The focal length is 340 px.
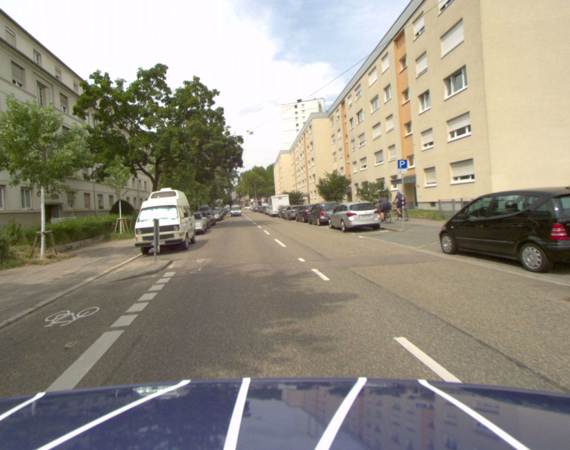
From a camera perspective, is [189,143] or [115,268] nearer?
[115,268]

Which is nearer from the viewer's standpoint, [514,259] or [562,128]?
[514,259]

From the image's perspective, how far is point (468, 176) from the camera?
22509mm

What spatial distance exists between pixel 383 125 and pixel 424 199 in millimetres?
9962

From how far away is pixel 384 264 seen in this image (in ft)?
29.2

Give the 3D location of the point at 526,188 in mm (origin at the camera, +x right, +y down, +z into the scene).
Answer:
(12746, -1989, 19932)

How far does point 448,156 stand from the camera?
23.7m

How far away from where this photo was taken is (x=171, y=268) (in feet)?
31.8

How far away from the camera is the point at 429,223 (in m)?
18.4

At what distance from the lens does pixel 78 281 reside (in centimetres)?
864

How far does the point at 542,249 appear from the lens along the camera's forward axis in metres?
6.78

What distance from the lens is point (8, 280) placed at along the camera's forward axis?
887 centimetres

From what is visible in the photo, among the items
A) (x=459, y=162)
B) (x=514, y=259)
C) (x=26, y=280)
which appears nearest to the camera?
(x=514, y=259)

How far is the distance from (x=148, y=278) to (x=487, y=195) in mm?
19161

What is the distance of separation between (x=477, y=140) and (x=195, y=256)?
57.6 feet

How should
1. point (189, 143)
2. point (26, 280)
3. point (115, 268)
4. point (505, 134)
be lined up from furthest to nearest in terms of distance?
point (189, 143) > point (505, 134) > point (115, 268) > point (26, 280)

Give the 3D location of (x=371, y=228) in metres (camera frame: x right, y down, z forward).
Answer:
(4.35, 0.16, 18.50)

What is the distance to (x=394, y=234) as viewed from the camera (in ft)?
50.2

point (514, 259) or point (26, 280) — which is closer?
point (514, 259)

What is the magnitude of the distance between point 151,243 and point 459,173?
19.5m

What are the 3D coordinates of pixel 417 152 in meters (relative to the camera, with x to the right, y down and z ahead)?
(10.08, -5.72, 27.79)

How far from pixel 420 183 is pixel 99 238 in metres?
23.3

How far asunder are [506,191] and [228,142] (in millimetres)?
17851
